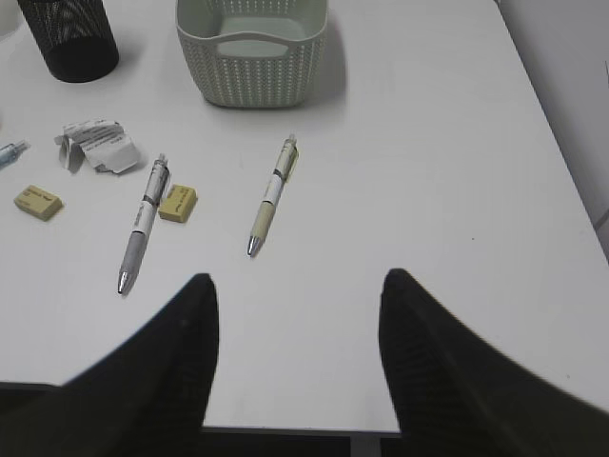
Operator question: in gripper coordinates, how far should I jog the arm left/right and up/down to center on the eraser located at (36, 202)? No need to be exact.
Move the gripper 9 in left and 3 in down.
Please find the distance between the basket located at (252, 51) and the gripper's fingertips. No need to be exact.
My estimate: 15 in.
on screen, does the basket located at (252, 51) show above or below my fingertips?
The basket located at (252, 51) appears above the fingertips in the picture.
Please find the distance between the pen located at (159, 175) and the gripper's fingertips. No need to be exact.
My estimate: 13 in.
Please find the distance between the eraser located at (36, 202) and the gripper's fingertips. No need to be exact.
My estimate: 14 in.
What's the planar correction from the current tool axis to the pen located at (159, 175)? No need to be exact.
The sideways and vertical offset from the gripper's axis to the pen located at (159, 175) is 5 in left and 3 in down.
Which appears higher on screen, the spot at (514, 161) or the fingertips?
In the picture, the spot at (514, 161) appears higher than the fingertips.
